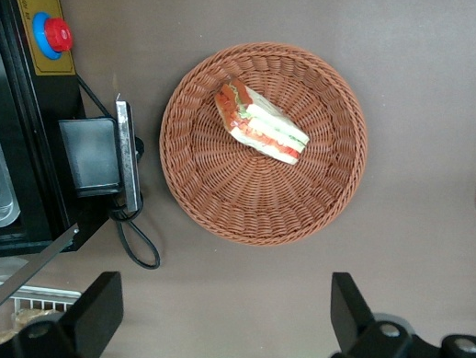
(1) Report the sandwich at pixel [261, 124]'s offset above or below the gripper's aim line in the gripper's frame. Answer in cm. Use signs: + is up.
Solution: 5.3
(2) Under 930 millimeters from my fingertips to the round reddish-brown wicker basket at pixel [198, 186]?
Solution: yes
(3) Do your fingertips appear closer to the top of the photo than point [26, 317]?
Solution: yes
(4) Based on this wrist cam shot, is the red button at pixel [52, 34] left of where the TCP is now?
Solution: yes
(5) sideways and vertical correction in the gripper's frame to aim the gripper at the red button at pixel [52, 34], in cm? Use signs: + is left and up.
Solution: 24.0, 16.4
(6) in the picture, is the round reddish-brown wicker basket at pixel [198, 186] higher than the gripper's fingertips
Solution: yes
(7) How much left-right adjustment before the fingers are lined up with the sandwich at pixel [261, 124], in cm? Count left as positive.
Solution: -2.0
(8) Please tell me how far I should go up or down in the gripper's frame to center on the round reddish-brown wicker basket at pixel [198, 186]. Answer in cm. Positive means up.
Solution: -4.9
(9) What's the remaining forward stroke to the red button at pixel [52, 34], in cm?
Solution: 31.2
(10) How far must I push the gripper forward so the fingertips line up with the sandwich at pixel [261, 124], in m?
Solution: 0.280
